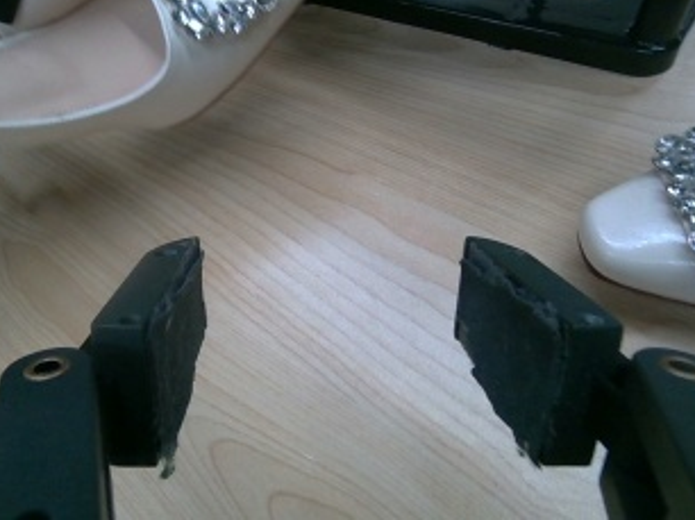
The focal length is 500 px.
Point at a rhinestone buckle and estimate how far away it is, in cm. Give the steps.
Location: (210, 17)
Opposite edges: (171, 7), (273, 7)
Apparent span = 273 - 171 = 102 px
Real span: about 4.0 cm
Depth = focal length * real span / apparent span = 500 * 4.0 / 102 = 19.6 cm
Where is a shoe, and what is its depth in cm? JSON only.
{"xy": [128, 66], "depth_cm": 20.4}
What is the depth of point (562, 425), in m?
0.072
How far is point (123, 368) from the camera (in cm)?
6.8
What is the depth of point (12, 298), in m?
0.251
